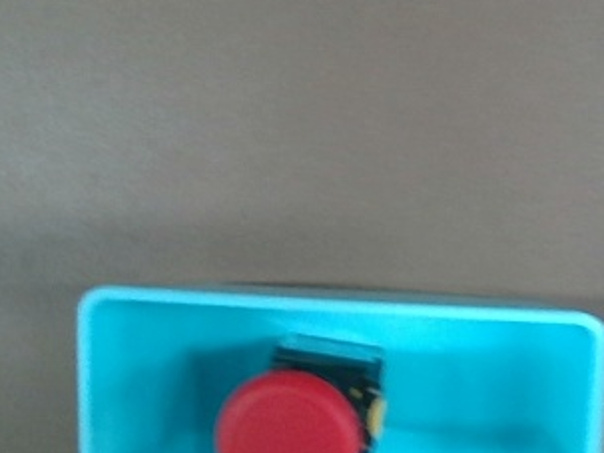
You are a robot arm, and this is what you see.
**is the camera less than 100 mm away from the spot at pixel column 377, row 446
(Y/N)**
N

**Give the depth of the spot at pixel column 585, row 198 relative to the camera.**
260 mm

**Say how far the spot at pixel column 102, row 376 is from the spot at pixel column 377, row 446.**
104 mm

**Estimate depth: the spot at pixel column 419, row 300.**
274 mm

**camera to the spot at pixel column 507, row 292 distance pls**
268 mm

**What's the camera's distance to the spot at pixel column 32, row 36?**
295 mm

